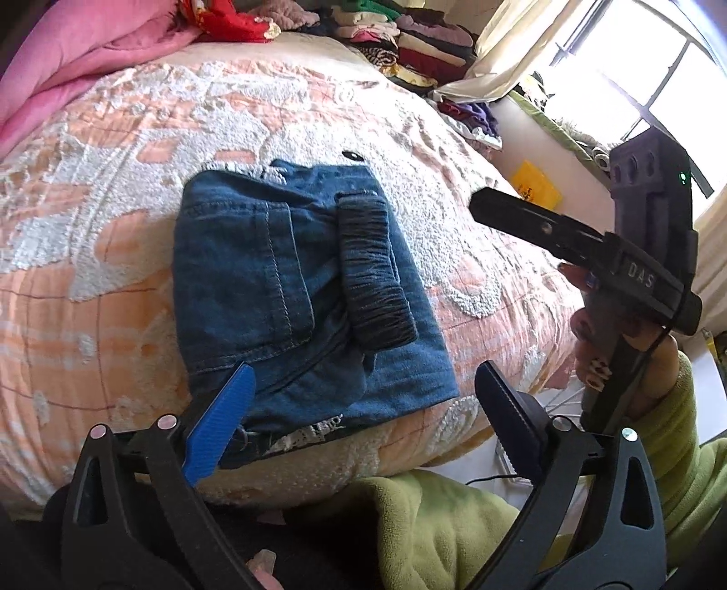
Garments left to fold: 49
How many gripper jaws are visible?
Two gripper jaws are visible.
Compare the depth of point <453, 408> and point <209, 328>. Which is farther? Answer in a sentence.
It's point <453, 408>.
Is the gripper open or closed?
The gripper is open.
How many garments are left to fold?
There are 49 garments left to fold.
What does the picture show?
A gripper is held over a bed where folded blue denim lies on a patterned cover, with piles of clothes and a window in the background.
